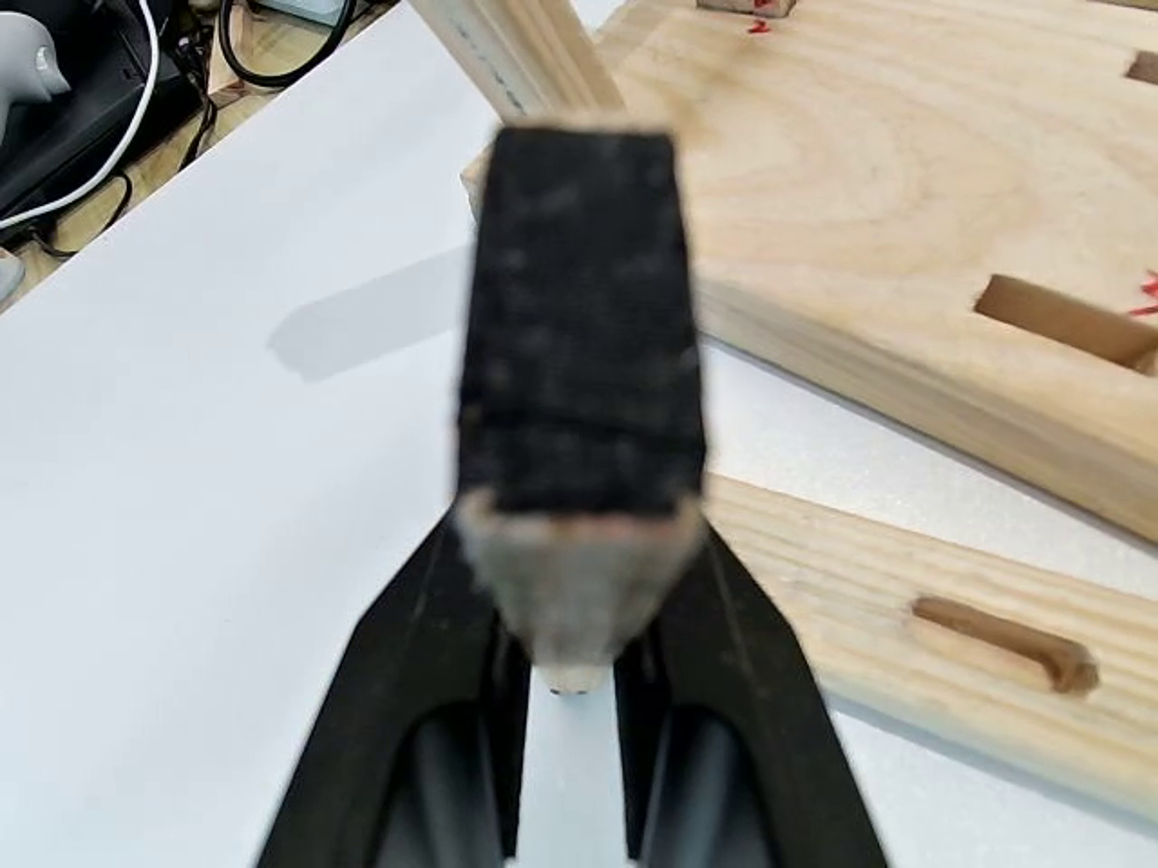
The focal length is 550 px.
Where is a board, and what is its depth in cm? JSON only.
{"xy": [1023, 655], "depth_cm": 11.3}
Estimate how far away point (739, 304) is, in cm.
15.1
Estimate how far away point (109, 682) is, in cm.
18.2
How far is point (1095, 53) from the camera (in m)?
0.148
